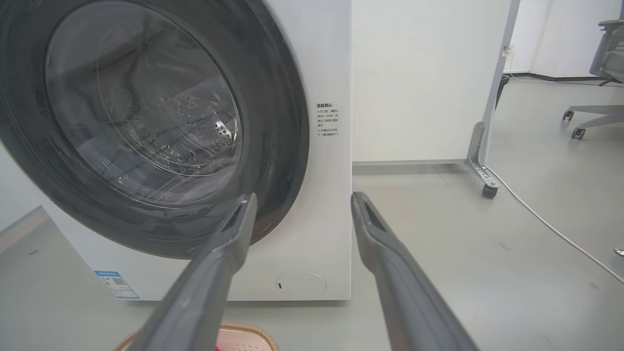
Q1. What's the depth to pixel (306, 209)? Reply in plain English.
A1. The range from the camera to pixel (306, 209) is 446 mm.

Q2. Which of the two, pixel (396, 148) or pixel (429, 21), is further from the camera? Reply in plain English.
A2. Between pixel (396, 148) and pixel (429, 21), the greater distance from the camera belongs to pixel (396, 148).

Q3. Who's closer to the camera, pixel (390, 117) or pixel (139, 88)? Reply in plain English.
A3. When pixel (390, 117) and pixel (139, 88) are compared by distance to the camera, the closer is pixel (139, 88).

Q4. Give me the range from the camera to pixel (457, 88). Reply in plain English.
A4. In camera coordinates, pixel (457, 88) has a depth of 880 mm.

Q5. Estimate the camera's range to pixel (201, 199). Reply in plain English.
A5. The estimated depth of pixel (201, 199) from the camera is 429 mm.

